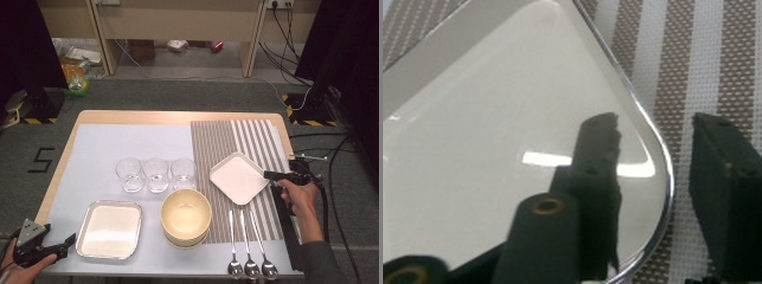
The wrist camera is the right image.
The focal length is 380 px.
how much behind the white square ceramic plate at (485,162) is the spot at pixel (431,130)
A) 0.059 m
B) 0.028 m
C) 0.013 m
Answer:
B) 0.028 m
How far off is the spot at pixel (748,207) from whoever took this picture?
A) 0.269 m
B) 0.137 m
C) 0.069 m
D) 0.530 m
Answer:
C) 0.069 m
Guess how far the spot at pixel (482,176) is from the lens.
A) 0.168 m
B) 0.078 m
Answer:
A) 0.168 m
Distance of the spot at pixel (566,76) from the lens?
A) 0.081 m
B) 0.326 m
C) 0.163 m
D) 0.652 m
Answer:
C) 0.163 m
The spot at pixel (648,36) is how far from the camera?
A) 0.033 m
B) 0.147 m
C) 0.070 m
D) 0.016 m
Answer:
B) 0.147 m
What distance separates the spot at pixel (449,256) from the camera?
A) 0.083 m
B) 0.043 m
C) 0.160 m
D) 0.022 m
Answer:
C) 0.160 m
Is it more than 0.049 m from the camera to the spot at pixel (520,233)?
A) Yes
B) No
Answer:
A) Yes
